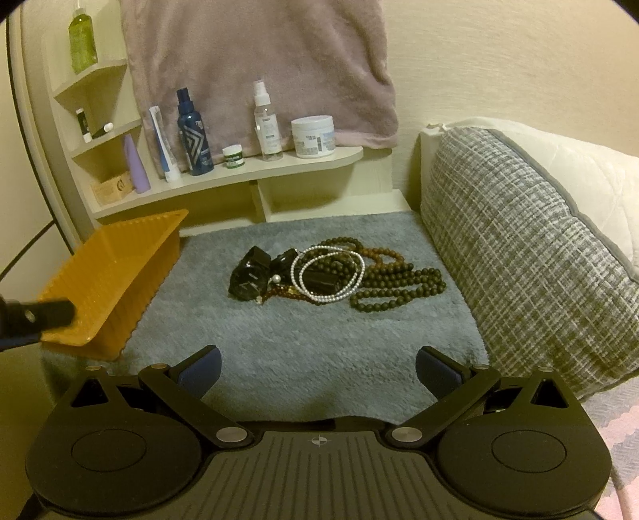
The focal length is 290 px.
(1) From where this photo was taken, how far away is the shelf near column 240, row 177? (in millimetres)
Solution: 421 millimetres
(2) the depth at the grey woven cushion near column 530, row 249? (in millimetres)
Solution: 227 millimetres
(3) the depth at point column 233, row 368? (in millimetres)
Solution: 270 millimetres
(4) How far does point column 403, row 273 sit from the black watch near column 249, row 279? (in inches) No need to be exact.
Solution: 7 inches
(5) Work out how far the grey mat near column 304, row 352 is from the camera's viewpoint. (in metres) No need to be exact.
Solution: 0.28 metres
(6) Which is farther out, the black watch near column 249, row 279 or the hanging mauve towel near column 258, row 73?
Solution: The hanging mauve towel
